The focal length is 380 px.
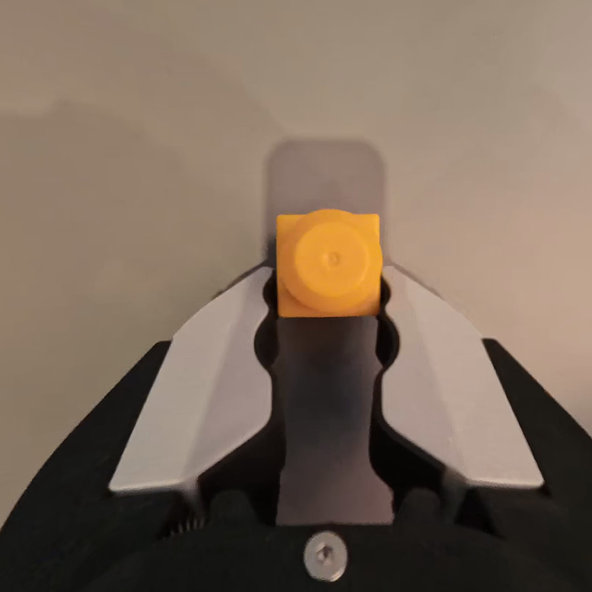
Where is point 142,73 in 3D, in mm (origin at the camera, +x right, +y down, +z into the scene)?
(-59, -88, 155)

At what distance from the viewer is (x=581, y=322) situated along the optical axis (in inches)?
5.70

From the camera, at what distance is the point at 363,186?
0.493 feet

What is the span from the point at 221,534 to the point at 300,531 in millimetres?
11

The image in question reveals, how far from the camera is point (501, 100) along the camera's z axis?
147mm

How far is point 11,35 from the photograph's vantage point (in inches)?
6.21

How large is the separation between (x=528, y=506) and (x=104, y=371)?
14.9cm

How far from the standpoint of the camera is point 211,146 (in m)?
0.15

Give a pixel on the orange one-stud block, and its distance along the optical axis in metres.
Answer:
(327, 272), 0.094 metres

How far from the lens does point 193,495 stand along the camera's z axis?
0.212 feet

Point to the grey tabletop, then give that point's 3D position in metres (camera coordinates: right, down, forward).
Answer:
(77,39), at (-0.084, -0.101, 0.156)

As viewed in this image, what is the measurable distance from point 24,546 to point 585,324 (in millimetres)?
183

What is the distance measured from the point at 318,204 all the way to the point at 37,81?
0.391 ft

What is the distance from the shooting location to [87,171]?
0.514 feet

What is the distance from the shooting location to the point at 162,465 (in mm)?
68

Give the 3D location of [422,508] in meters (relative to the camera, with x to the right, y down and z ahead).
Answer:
(0.020, 0.033, 0.057)
